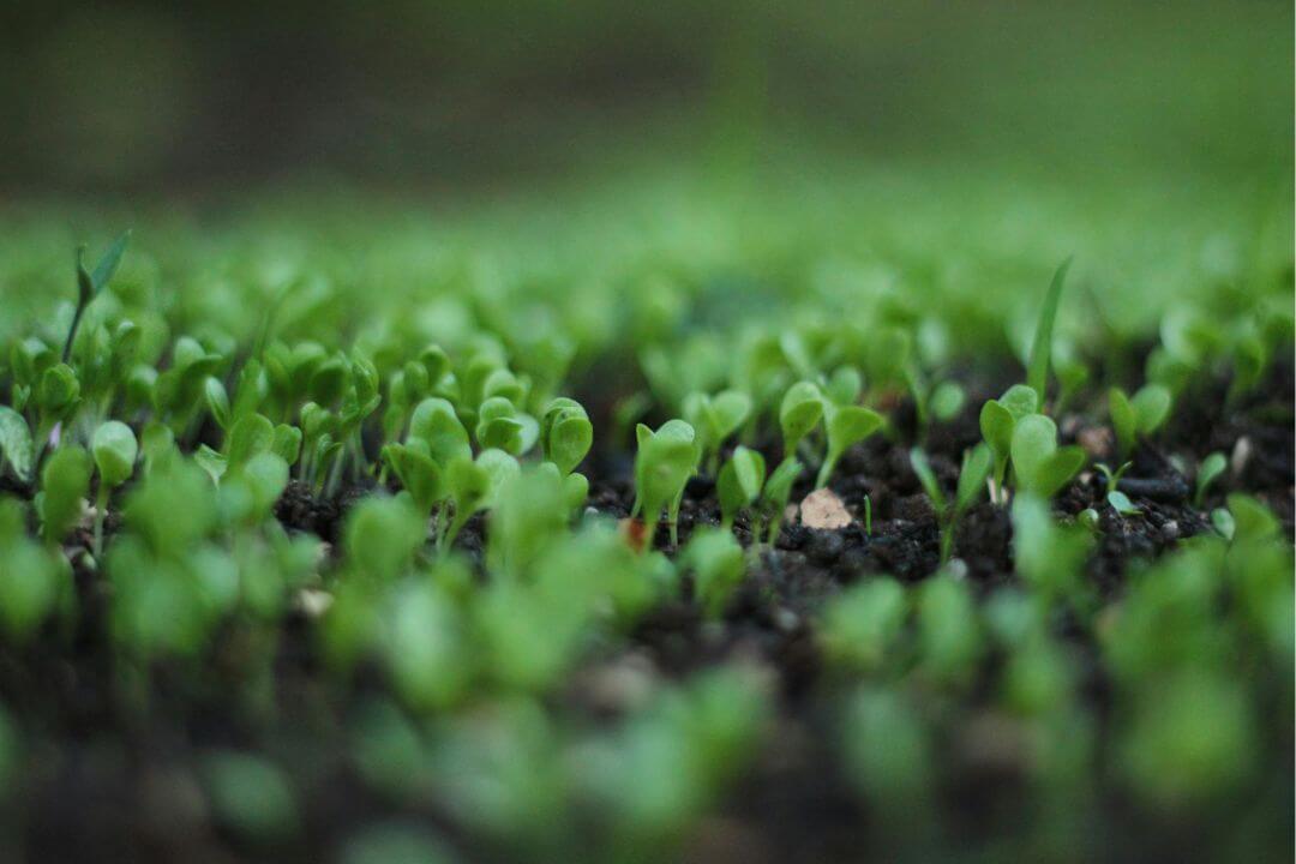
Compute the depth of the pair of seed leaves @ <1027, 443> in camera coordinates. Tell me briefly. I'd estimate 20.1 cm.
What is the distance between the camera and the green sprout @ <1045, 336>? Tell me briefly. It's roughly 22.1 cm from the lens.
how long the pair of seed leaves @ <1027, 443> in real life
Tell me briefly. 1.4 cm or so.
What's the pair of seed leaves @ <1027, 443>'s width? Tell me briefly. Just about 0.9 cm.
